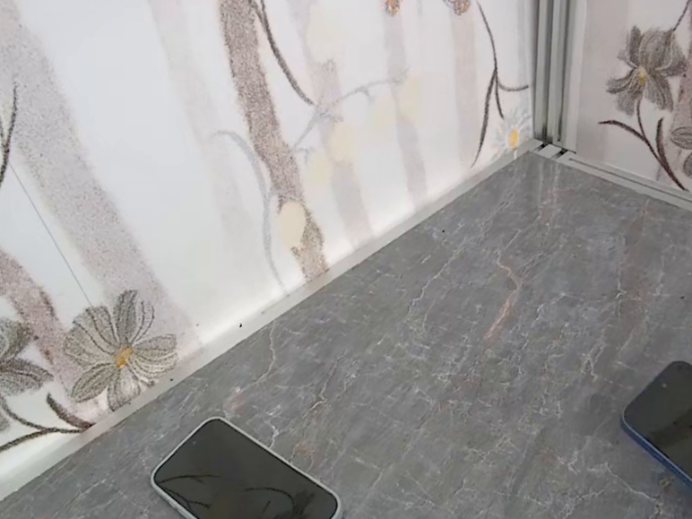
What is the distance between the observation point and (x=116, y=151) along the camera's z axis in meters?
0.512

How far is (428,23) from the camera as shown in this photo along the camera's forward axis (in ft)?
2.200

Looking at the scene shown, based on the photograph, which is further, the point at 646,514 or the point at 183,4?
the point at 183,4

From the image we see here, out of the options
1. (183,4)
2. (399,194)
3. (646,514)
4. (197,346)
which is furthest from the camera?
(399,194)

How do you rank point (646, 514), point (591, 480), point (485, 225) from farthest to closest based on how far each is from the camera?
point (485, 225)
point (591, 480)
point (646, 514)

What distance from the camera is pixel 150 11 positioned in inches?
19.53

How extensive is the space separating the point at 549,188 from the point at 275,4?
34.8cm

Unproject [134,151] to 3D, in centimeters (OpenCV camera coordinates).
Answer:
(-17.3, -8.0, 52.1)

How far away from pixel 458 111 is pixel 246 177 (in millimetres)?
287

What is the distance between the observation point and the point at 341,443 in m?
0.466

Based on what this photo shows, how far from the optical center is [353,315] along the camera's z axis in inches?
22.90

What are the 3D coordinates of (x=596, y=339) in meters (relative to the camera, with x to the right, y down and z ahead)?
(0.216, 0.066, 0.502)

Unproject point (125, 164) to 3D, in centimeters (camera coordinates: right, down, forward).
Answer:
(-18.1, -7.0, 51.9)

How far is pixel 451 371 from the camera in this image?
1.656 ft

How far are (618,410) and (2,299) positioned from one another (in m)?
0.491

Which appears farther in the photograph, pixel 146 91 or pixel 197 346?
pixel 197 346

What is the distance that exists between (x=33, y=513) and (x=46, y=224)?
21.5 centimetres

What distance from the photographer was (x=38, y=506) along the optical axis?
47.3cm

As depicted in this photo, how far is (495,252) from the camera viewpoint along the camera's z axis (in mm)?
619

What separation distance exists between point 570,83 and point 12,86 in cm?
62.4

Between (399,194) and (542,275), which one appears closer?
(542,275)

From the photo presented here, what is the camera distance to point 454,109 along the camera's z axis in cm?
73.4

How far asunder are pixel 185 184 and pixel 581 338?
371 mm
